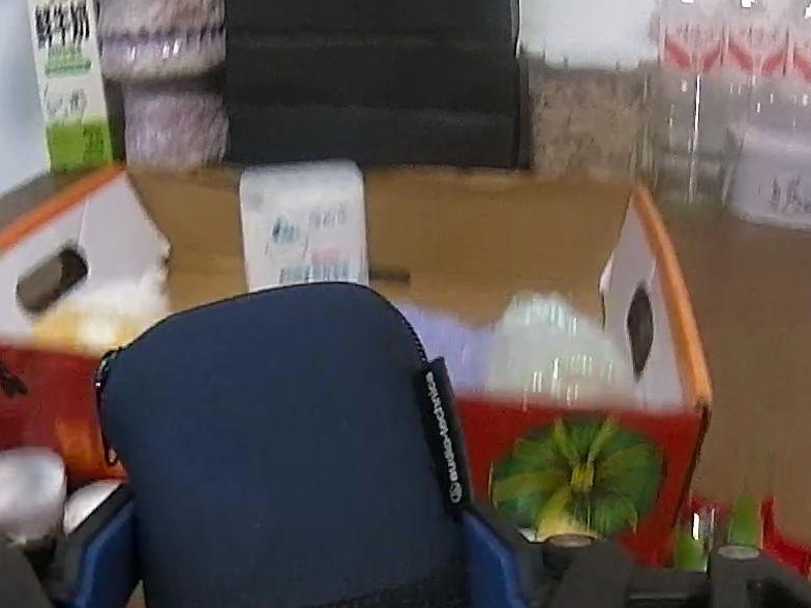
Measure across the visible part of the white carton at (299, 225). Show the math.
Actual size ≈ 6.5 cm
Edges: (241, 229), (365, 222)
Apparent size = √((365 − 241)² + (229 − 222)²) = 124 px
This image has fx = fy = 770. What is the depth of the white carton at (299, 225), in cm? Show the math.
Distance = focal length × actual size / apparent size = 770 × 6.5 / 124 = 40.4 cm
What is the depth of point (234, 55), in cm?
66.9
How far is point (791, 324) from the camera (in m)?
0.402
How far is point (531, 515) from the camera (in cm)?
25.4
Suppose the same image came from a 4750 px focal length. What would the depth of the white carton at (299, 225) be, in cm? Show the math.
Distance = focal length × actual size / apparent size = 4750 × 6.5 / 124 = 249.0 cm
